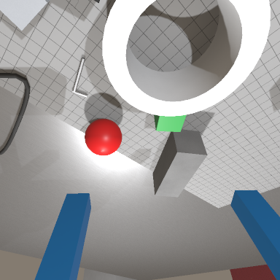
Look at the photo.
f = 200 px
| the spot at pixel [135, 252] distance from lens (centimetres) | 68.1 |
| the hex key at [78, 77] distance from lens (centimetres) | 19.6 |
| the spot at pixel [153, 201] distance from lens (centimetres) | 40.4 |
| the spot at pixel [273, 36] distance from lens (centimetres) | 18.0 |
